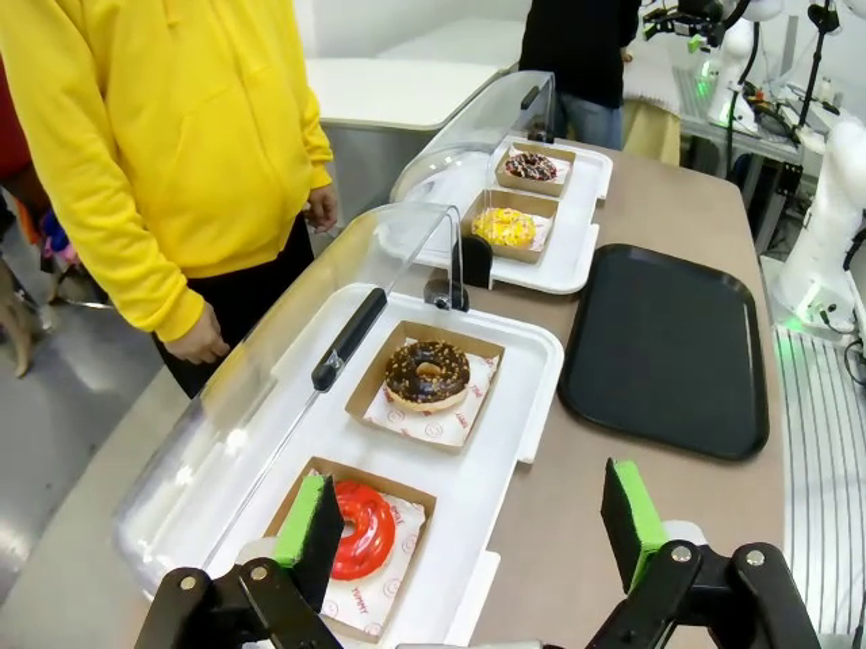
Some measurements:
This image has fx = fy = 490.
> Measure the width of the chocolate donut at (x=425, y=372) from the image. (Unit: centimetres) Round it.
9 centimetres
> Which is nearer to the camera, would you say: the red-glazed donut at (x=361, y=553) or the white paper at (x=447, y=426)?
the red-glazed donut
> need distance the red-glazed donut at (x=361, y=553) to the chocolate donut at (x=425, y=372)
(Unit: centimetres) Round it.
21 centimetres
